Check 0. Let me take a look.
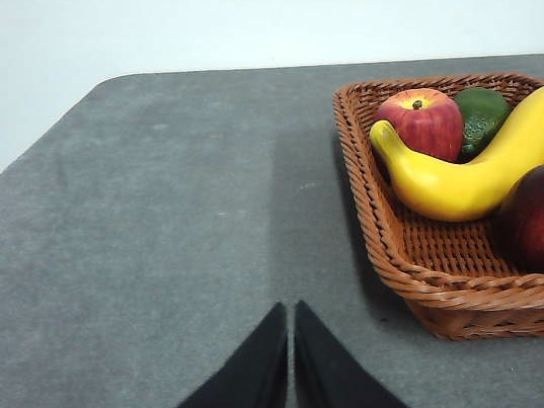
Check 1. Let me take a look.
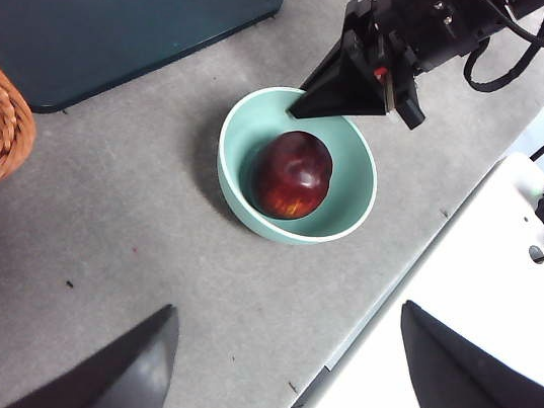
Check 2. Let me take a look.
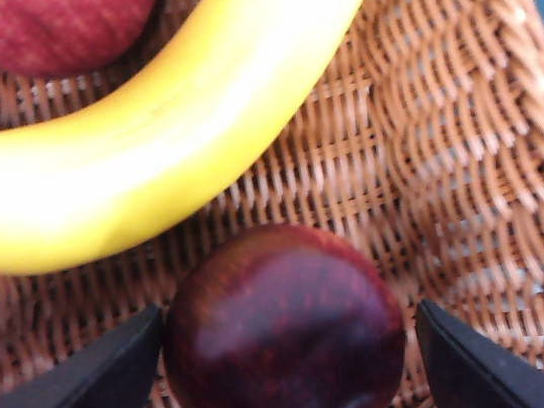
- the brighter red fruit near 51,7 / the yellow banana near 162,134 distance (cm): 4
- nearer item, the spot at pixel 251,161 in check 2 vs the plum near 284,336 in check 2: plum near 284,336 in check 2
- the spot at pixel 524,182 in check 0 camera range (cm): 27
